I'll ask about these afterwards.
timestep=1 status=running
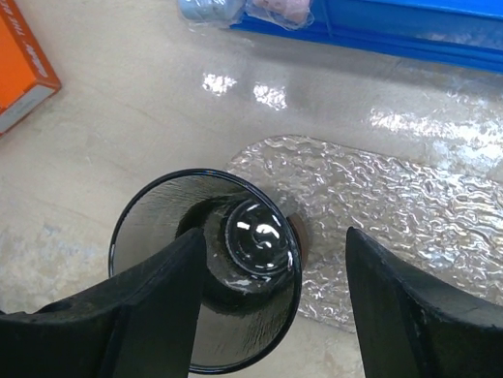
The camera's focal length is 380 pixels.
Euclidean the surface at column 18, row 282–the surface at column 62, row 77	17.0 cm
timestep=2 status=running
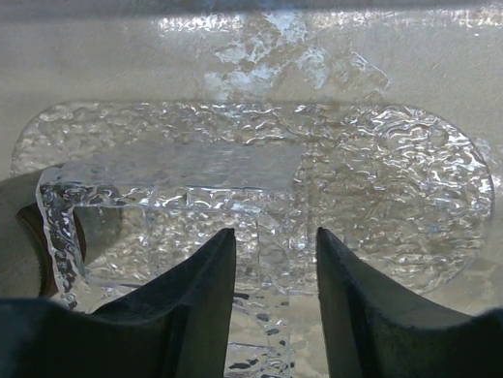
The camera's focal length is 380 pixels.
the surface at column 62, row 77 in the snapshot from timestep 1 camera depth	30.4 cm
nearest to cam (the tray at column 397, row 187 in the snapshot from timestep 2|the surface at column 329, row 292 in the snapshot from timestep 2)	the surface at column 329, row 292 in the snapshot from timestep 2
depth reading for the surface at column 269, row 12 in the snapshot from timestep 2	19.8 cm
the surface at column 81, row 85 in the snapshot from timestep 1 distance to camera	29.9 cm
